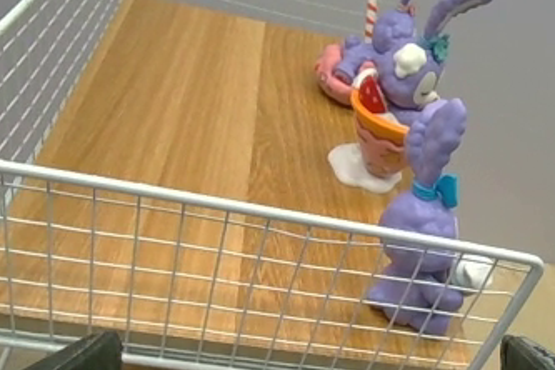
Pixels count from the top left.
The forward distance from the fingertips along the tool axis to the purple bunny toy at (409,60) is 0.166 metres.
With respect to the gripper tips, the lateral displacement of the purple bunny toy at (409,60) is 0.038 metres to the right.
